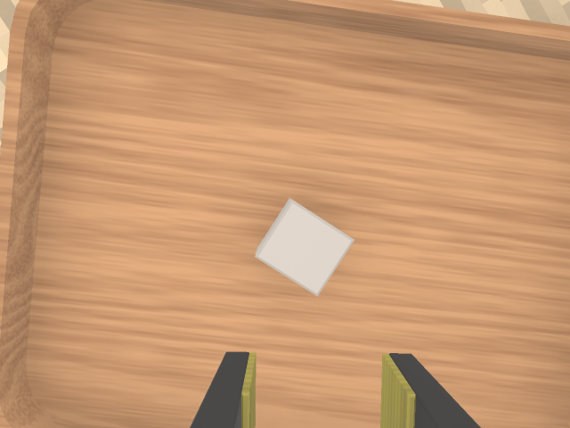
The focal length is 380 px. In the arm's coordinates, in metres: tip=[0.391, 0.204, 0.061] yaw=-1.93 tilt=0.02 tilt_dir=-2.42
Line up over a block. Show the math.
Block: at (303, 247)
Going straight down, the gripper lands at: (295, 289)
Offset right in the picture ≈ 0.001 m
Offset up in the picture ≈ 0.026 m
Picture right, in the arm's axes = (cos(yaw), sin(yaw)) = (cos(-1.93), sin(-1.93)) = (-0.352, -0.936)
Picture up, in the arm's axes = (-sin(yaw), cos(yaw)) = (0.936, -0.352)
Move = offset right × picture right + offset up × picture up = 0.001 × (-0.352, -0.936) + 0.026 × (0.936, -0.352) = (0.024, -0.010) m
New position = tip + move = (0.391, 0.204) + (0.024, -0.010) = (0.415, 0.194) m
Length of the move = √(0.024² + (-0.010)²) = 0.026 m
Already lined up (within 0.02 m)? 0.026 ≥ 0.02, so no
